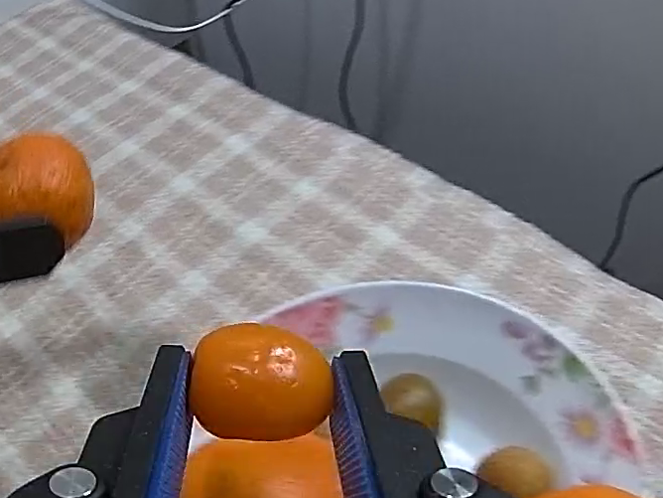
### Which object, the small oval orange fruit at x=258, y=385 or the checked beige cloth, has more distance to the camera?
the checked beige cloth

### need width of the small oval orange fruit at x=258, y=385
about 0.027 m

### Can you estimate how far the small oval orange fruit at x=258, y=385 is from the checked beige cloth at x=236, y=206?
about 0.206 m

